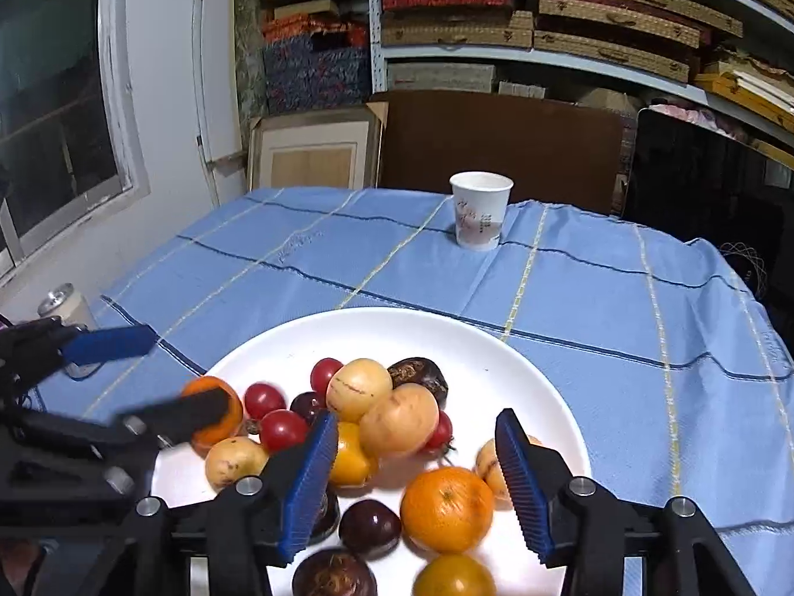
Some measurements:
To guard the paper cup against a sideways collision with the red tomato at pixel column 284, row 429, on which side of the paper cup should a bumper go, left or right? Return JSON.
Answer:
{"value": "left"}
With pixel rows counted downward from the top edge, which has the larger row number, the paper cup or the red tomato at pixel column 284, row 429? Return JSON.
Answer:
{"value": "the red tomato"}
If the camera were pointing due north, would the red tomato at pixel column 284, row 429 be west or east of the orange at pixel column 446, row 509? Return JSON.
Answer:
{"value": "west"}
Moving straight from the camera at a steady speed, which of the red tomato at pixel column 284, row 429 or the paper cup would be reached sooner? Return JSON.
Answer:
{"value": "the red tomato"}
